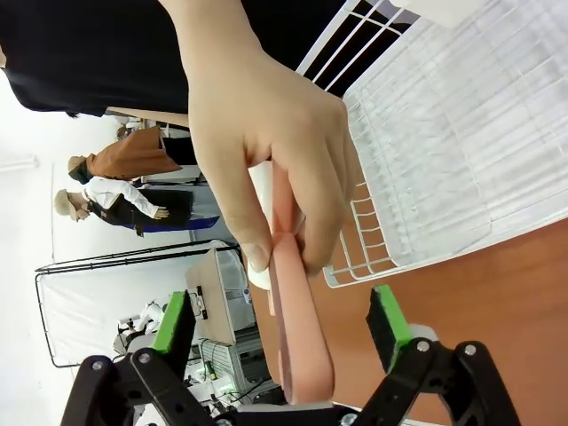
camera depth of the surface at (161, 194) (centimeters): 229.9
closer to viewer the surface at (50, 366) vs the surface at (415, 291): surface at (415, 291)
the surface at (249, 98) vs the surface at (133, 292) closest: surface at (249, 98)
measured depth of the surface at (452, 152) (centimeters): 38.1
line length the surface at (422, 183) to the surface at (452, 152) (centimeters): 6.9
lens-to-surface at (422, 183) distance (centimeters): 43.4
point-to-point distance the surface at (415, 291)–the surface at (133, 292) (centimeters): 338.9
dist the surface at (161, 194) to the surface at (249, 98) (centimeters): 231.6
